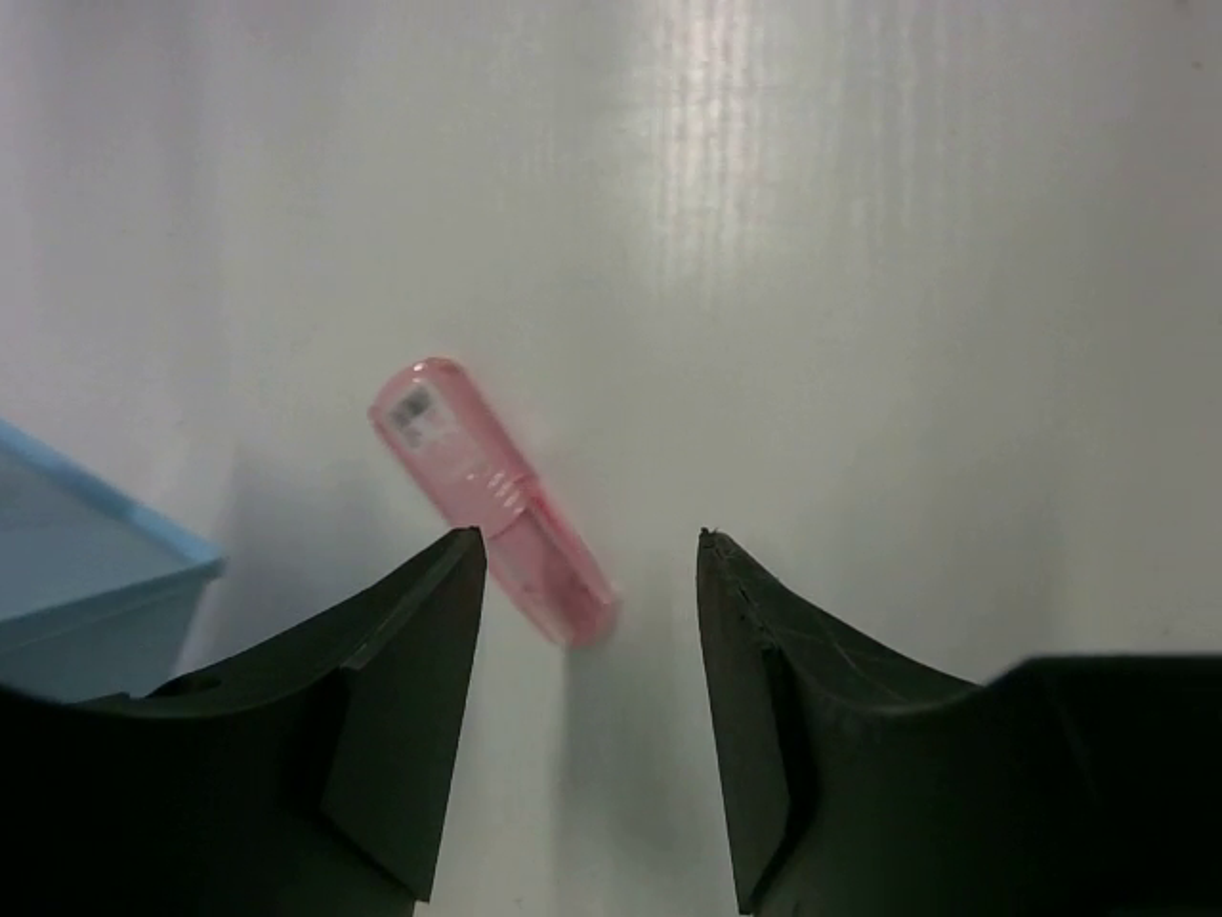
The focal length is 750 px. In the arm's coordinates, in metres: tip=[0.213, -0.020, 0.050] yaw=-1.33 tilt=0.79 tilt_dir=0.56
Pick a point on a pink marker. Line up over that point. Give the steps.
Pink marker: pixel (493, 501)
Spot straight below the gripper: (646, 506)
Error right in the picture ~ -0.041 m
Error up in the picture ~ 0.000 m
Picture right, in the arm's axes = (cos(yaw), sin(yaw)) = (cos(-1.33), sin(-1.33)) = (0.238, -0.971)
Picture up, in the arm's axes = (-sin(yaw), cos(yaw)) = (0.971, 0.238)
Move = error right * picture right + error up * picture up = -0.041 * (0.238, -0.971) + 0.000 * (0.971, 0.238) = (-0.010, 0.040) m
Goal = tip + move = (0.213, -0.020) + (-0.010, 0.040) = (0.203, 0.020) m
Length of the move = sqrt((-0.010)**2 + 0.040**2) = 0.041 m
Already lined up (within 0.02 m)? 0.041 >= 0.02, so no
